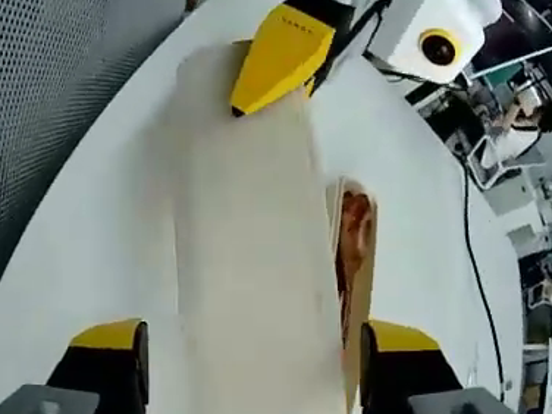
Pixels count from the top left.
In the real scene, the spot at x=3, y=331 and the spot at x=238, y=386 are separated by 125 mm, point to point.
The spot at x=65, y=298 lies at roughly 131 mm from the camera.
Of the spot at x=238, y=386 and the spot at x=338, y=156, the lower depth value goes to the spot at x=238, y=386.
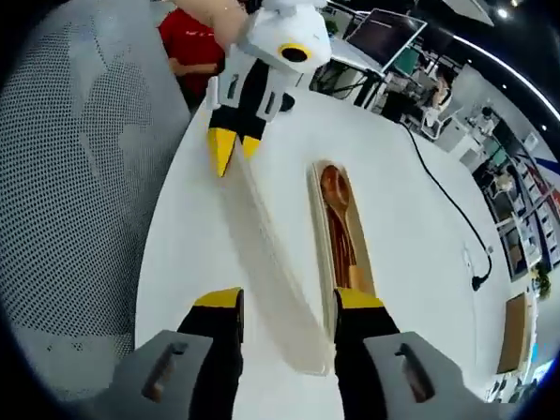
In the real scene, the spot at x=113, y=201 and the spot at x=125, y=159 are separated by 47 mm, point to point.
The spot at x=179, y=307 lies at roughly 150 mm from the camera.
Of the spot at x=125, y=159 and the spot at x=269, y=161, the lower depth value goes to the spot at x=125, y=159.
